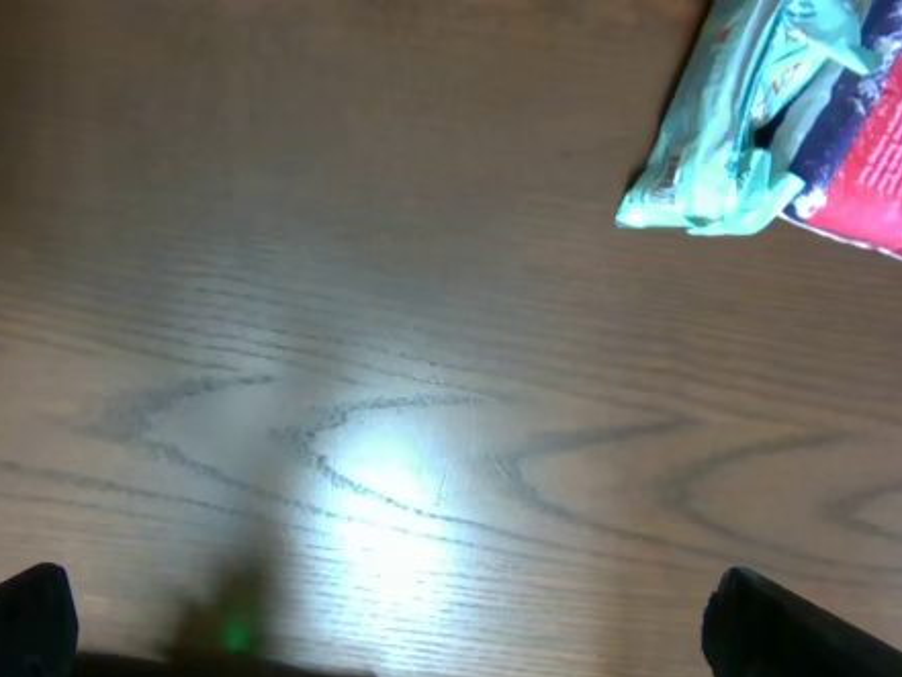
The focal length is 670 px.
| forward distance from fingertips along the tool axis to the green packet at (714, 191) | 19.3 cm. |
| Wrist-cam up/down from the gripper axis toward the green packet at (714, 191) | Up. |
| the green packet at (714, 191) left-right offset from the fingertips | 12.9 cm right. |
